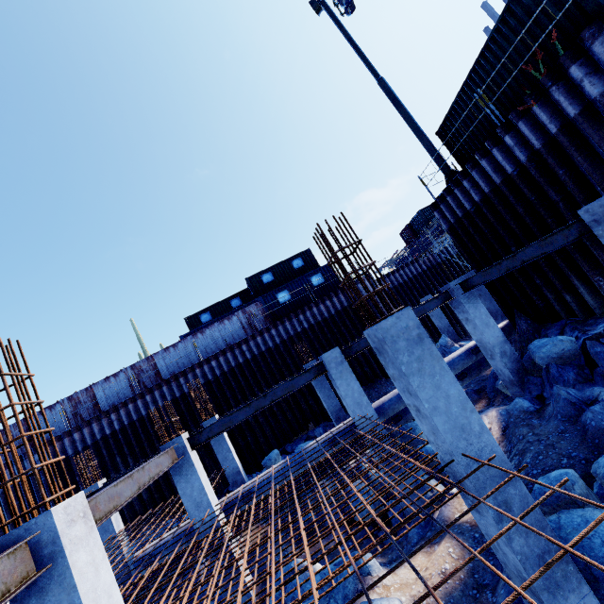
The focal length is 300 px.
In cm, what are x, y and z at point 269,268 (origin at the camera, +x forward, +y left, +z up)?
(2514, 271, 279)

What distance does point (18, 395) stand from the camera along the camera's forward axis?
3.80 m

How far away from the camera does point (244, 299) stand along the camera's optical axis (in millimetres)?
26812

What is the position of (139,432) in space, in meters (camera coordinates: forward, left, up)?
(16.70, 9.00, -7.23)

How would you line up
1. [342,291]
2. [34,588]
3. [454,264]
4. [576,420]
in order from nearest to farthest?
[34,588] → [576,420] → [342,291] → [454,264]

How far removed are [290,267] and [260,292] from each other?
3297 mm

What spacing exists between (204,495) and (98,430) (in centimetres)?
1240

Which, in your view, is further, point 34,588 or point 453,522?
point 34,588

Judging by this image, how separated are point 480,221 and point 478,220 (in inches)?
2.8

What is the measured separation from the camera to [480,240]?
1120 centimetres

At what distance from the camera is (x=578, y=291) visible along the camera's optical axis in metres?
9.01

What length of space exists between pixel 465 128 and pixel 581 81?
5.05 metres

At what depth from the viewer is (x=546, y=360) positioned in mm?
8453

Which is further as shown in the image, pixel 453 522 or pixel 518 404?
pixel 518 404

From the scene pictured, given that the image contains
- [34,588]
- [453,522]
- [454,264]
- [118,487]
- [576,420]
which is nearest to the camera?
[453,522]

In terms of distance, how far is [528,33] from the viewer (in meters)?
8.19

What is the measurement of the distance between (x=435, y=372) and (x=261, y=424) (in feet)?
49.6

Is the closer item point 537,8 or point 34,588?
point 34,588

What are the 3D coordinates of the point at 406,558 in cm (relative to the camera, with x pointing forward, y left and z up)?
(277, -96, -235)

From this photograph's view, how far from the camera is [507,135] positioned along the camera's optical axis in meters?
8.70

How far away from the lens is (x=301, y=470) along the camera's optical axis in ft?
33.0

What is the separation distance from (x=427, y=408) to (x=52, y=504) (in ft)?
67.2

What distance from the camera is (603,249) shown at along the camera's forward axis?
793 cm
